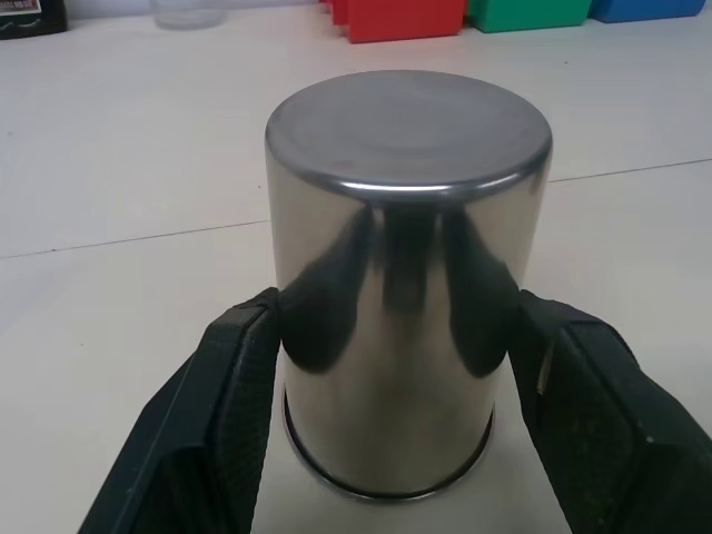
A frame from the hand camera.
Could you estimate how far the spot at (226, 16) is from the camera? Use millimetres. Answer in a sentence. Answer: The spot at (226, 16) sits 475 mm from the camera.
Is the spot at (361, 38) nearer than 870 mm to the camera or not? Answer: yes
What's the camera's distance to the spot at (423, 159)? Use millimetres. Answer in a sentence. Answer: From the viewpoint of this photo, the spot at (423, 159) is 73 mm away.
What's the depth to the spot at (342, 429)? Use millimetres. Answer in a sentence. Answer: From where the picture was taken, the spot at (342, 429) is about 98 mm away.
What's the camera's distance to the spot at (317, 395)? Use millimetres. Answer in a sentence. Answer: From the viewpoint of this photo, the spot at (317, 395) is 96 mm away.
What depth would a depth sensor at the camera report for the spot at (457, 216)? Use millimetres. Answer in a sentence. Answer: Seen from the camera, the spot at (457, 216) lies at a depth of 69 mm.
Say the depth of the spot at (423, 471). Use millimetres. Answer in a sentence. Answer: The depth of the spot at (423, 471) is 100 mm.
